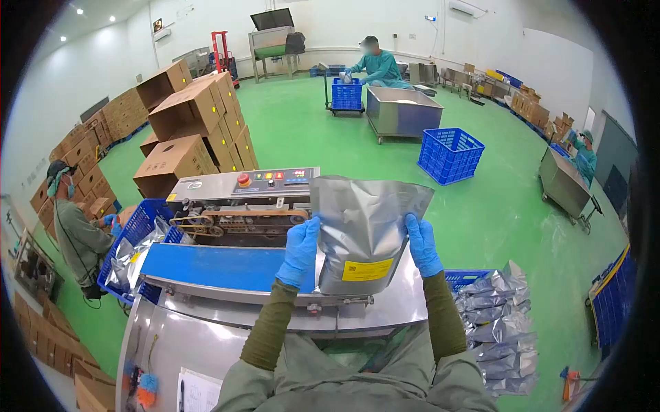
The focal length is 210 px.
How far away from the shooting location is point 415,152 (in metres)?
2.056

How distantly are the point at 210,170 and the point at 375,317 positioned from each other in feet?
3.760

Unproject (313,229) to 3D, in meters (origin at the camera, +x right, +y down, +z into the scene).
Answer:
(-0.014, 0.033, 0.372)

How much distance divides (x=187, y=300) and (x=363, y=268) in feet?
2.229

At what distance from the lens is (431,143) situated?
5.834ft

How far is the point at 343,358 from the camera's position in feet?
2.844

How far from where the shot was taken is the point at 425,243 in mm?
378

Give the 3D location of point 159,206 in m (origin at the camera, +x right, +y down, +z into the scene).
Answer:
(-0.979, -0.025, 1.003)

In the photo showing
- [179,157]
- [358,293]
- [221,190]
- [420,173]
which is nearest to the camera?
[358,293]

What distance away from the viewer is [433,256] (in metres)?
0.380

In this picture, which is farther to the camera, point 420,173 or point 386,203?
point 420,173

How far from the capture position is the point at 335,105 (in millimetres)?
3143

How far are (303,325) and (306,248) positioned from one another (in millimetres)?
356

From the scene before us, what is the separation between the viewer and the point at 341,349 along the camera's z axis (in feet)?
2.919

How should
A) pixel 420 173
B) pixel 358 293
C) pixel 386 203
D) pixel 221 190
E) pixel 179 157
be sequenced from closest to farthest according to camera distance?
pixel 386 203, pixel 358 293, pixel 221 190, pixel 179 157, pixel 420 173

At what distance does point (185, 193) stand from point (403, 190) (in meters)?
0.676

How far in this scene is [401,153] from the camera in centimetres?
217.7

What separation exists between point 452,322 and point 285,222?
0.500 metres

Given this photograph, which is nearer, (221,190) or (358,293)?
(358,293)

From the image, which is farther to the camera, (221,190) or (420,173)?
(420,173)

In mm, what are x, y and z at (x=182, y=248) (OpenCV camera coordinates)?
(-470, 129, 595)

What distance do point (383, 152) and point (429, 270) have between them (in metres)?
2.239

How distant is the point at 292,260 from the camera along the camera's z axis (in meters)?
0.373
